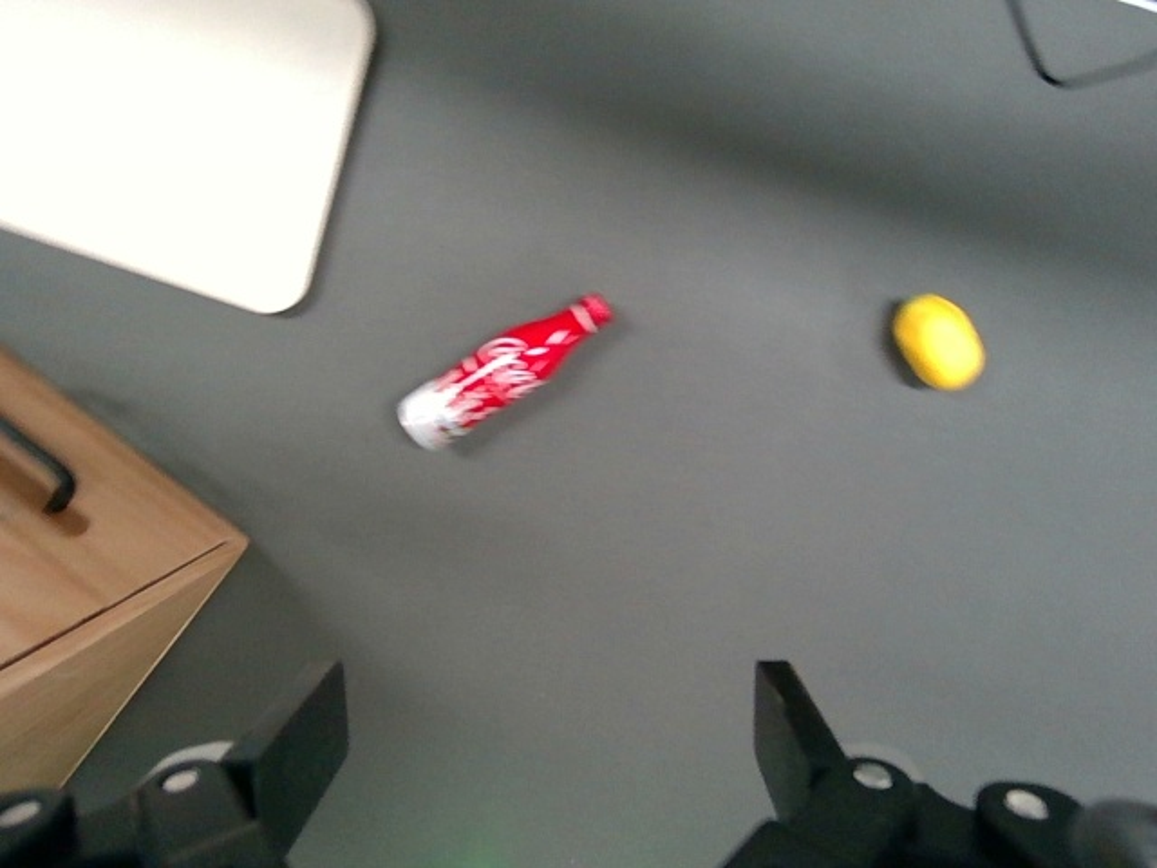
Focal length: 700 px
Query: width of the red bottle, in centimeters?
Result: 5.3
Query: Report the depth value at the cabinet. Answer in centimeters.
Result: 49.4
Query: Along its longest axis, how long is the red bottle, in centimeters?
Result: 19.4
Query: What is the true 3D distance from the cabinet at pixel x=91, y=563 to the red bottle at pixel x=501, y=371, in centimeters?
Result: 32.7
